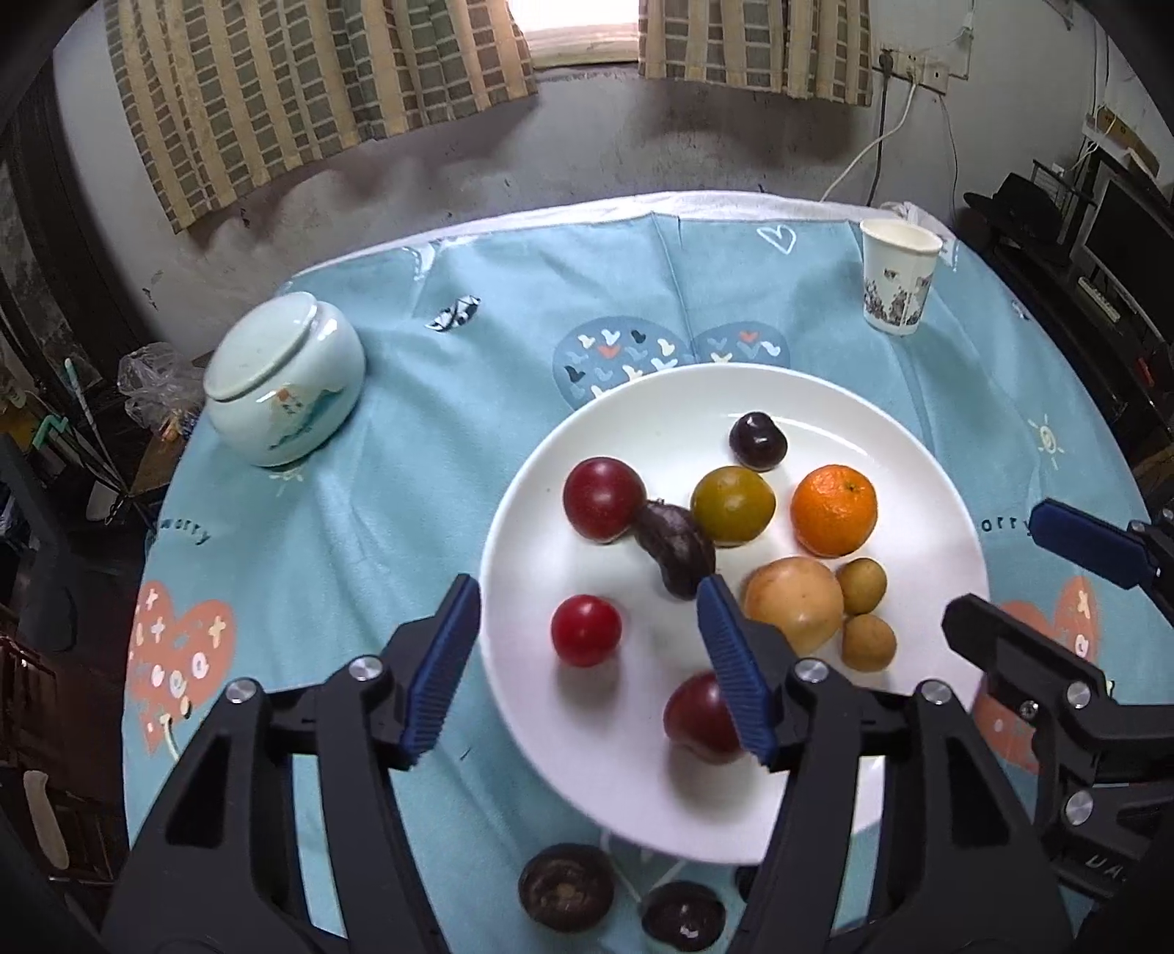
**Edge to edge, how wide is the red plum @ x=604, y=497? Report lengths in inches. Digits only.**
1.4

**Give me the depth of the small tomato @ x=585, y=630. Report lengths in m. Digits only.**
0.177

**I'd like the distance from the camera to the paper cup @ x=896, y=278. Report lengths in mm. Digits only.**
262

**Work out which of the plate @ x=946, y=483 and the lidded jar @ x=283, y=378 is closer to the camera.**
plate

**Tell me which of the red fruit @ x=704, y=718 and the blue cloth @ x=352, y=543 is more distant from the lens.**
blue cloth

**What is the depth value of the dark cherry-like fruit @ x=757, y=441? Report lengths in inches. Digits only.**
9.0

